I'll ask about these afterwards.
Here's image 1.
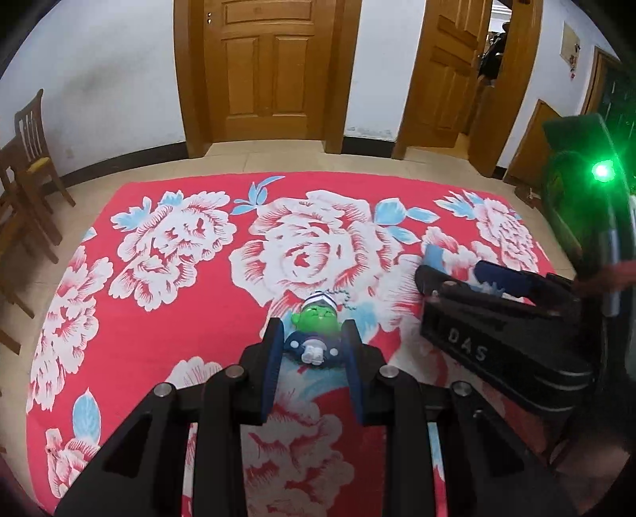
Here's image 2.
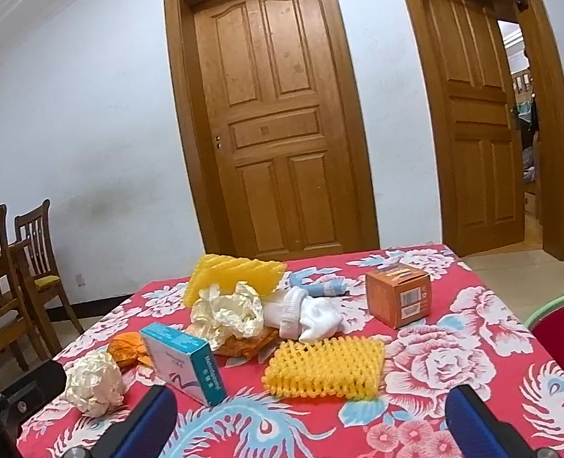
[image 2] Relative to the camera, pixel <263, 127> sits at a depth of 73 inches.
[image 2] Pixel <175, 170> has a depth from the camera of 70 inches.
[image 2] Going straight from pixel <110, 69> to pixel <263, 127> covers 42 inches.
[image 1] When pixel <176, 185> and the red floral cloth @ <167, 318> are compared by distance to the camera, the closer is the red floral cloth @ <167, 318>.
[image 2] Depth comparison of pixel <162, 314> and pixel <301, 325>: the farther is pixel <162, 314>.
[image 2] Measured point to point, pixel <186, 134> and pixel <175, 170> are 8 inches apart.
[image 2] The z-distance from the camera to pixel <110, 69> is 66 inches.
